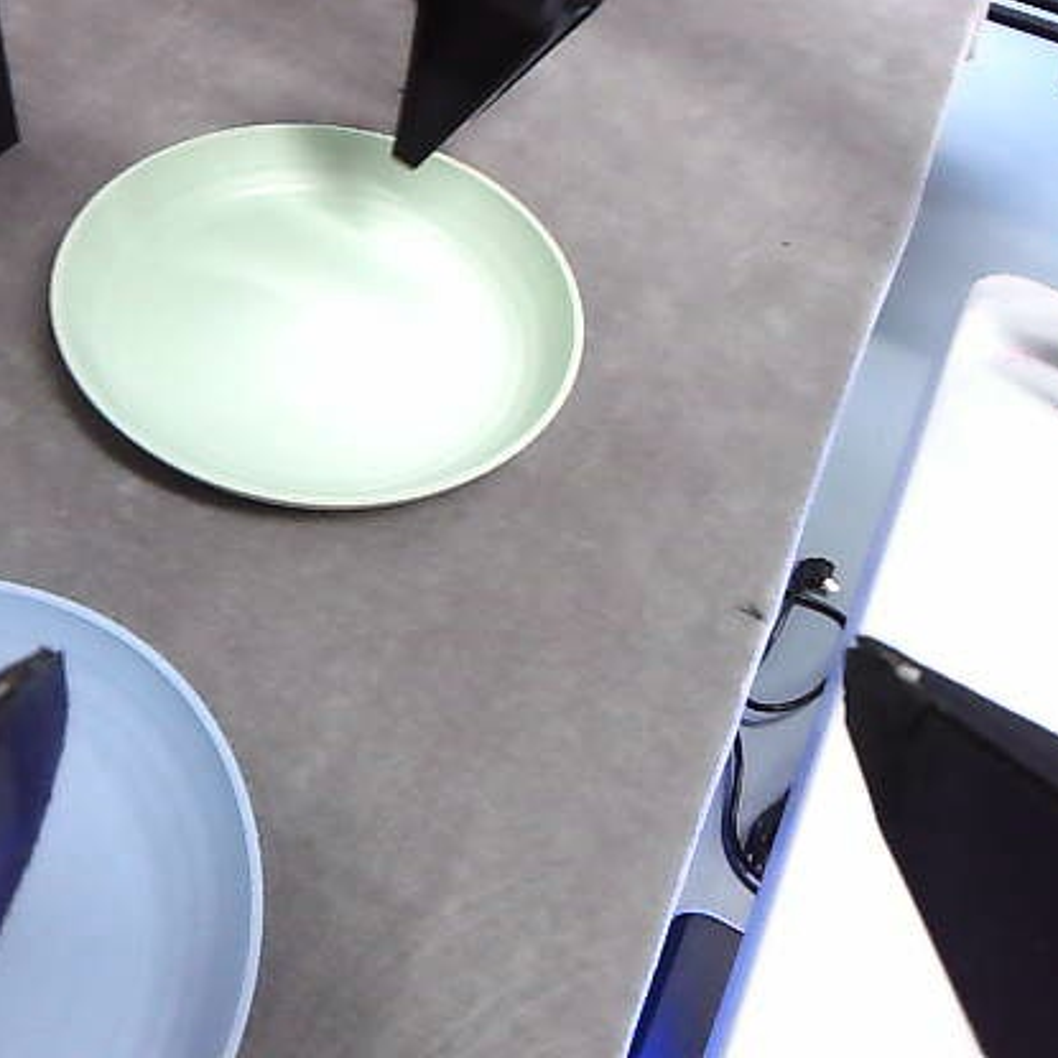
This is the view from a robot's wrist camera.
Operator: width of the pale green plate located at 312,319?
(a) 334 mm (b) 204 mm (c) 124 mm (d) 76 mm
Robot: b
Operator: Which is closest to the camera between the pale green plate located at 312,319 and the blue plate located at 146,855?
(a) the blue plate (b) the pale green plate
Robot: a
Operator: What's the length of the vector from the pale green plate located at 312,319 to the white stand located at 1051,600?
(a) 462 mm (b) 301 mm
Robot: b
